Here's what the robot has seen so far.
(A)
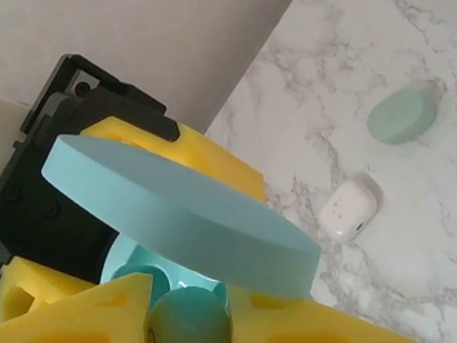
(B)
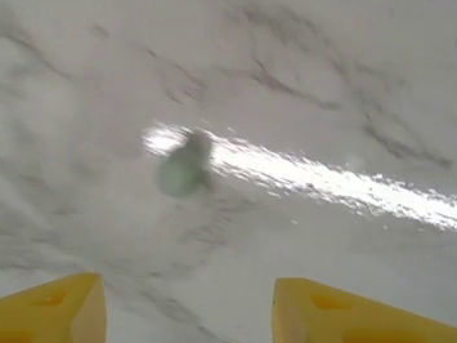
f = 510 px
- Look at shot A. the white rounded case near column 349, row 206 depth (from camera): 48.3cm.
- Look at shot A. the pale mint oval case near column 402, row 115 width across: 4.4cm.
